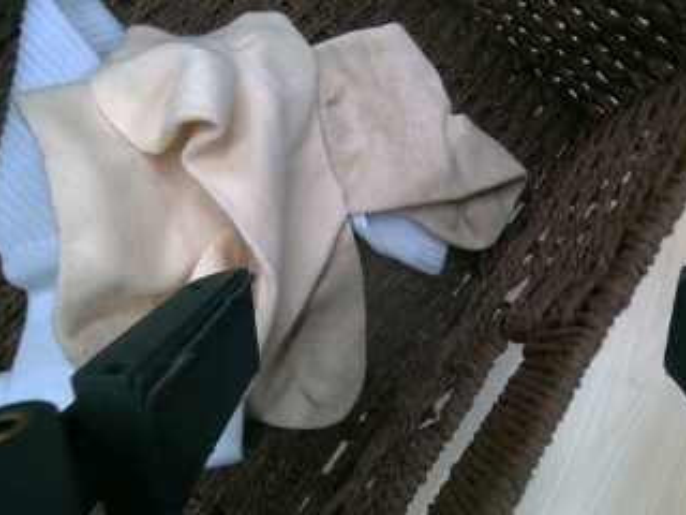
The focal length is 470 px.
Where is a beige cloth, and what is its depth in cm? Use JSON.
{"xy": [234, 136], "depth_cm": 14.7}
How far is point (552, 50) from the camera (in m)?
0.237
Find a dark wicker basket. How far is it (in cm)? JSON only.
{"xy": [607, 84], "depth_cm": 23.4}
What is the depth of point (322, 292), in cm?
20.0
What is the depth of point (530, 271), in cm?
17.6
